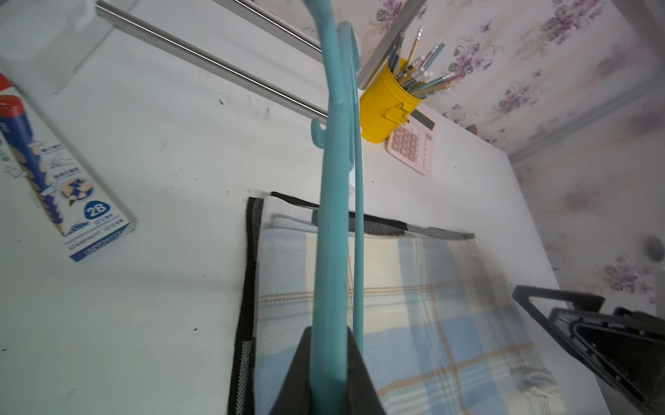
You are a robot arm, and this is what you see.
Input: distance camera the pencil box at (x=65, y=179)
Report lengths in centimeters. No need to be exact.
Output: About 21 cm from the camera.
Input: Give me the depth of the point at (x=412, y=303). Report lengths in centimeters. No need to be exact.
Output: It's roughly 33 cm from the lens.
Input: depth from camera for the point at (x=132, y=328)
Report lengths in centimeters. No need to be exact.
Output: 21 cm from the camera.
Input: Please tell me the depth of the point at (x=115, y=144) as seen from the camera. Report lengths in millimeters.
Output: That's 255 mm.
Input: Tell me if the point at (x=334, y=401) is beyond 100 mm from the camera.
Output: No.
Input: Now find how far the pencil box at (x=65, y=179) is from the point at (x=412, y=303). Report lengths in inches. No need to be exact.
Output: roughly 16 in
